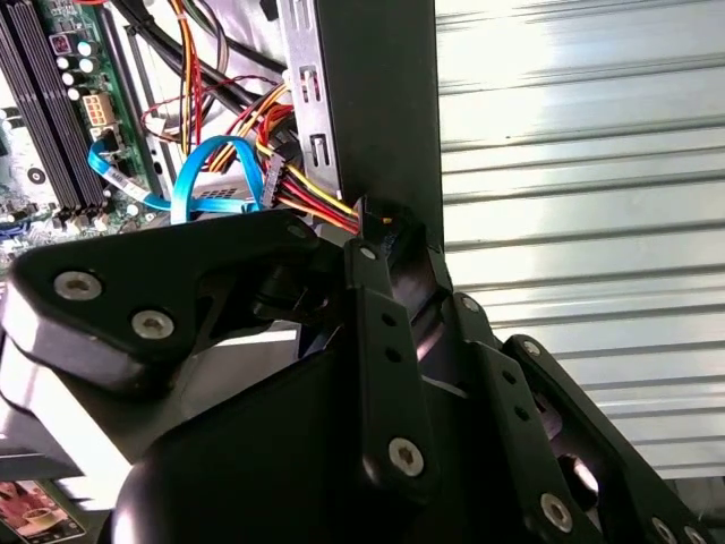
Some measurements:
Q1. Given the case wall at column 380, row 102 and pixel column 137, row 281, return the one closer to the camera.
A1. pixel column 137, row 281

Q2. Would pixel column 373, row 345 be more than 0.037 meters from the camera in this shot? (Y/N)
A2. Y

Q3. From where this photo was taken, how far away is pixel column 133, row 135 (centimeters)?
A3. 30.8

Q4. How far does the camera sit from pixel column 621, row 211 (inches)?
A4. 13.6

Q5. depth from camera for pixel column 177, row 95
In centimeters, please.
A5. 30.4

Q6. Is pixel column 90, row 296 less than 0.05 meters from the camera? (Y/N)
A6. N

